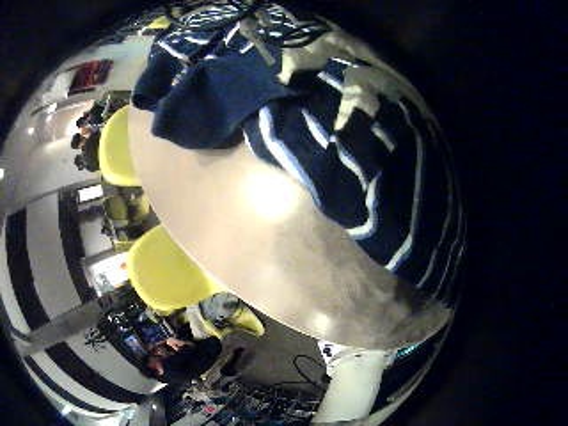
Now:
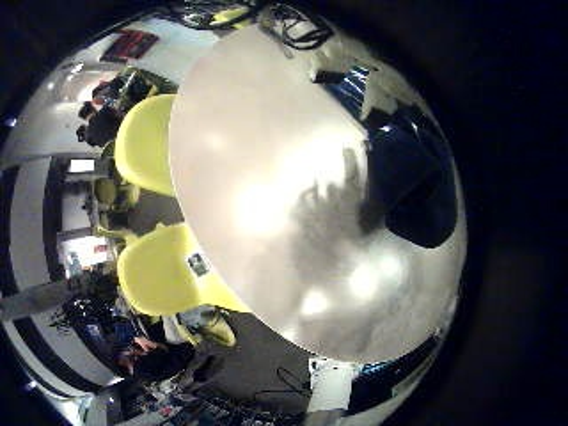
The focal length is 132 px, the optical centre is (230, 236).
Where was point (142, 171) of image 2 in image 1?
[123, 172]
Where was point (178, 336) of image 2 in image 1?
[204, 332]
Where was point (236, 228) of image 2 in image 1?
[169, 176]
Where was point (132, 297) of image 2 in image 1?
[148, 296]
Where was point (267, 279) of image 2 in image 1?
[202, 219]
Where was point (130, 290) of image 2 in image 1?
[145, 290]
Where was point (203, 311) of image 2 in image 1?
[223, 303]
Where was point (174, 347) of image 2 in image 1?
[201, 343]
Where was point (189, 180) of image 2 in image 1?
[141, 158]
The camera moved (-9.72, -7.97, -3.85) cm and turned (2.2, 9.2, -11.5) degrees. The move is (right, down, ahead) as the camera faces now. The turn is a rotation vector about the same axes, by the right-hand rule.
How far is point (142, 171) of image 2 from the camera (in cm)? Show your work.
In image 1: (123, 172)
Lens distortion: too large to triangulate
Estimated depth ≈ 33.6 cm
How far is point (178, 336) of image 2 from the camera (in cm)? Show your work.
In image 1: (204, 332)
Lens distortion: too large to triangulate
Estimated depth ≈ 95.7 cm
